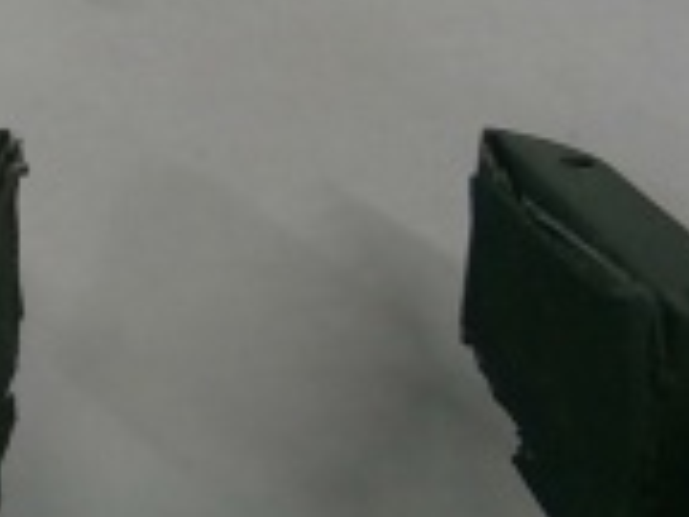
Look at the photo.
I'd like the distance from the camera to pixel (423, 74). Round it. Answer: 5 inches
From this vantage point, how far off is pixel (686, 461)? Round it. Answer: 3 inches
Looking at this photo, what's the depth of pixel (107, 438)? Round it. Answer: 5 inches
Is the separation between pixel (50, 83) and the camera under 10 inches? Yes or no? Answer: yes
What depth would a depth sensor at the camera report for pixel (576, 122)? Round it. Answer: 5 inches
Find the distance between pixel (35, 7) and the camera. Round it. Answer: 5 inches
